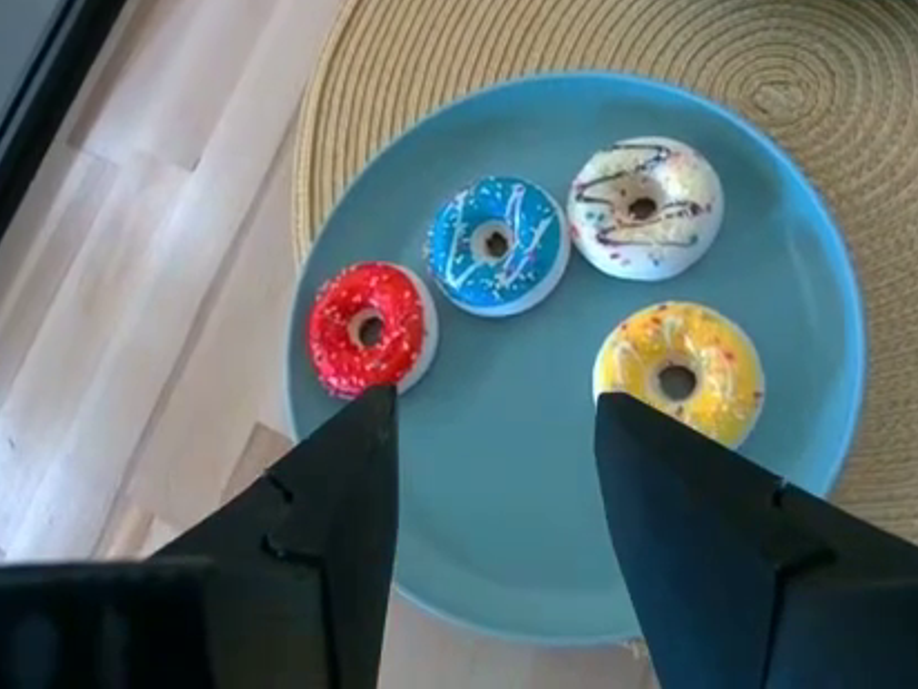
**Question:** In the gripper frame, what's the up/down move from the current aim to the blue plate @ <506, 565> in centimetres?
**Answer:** 10.6cm down.

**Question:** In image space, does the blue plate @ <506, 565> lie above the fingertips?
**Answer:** No.

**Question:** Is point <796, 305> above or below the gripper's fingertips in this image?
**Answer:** Above.

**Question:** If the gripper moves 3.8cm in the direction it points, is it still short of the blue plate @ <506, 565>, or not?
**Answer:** Yes.

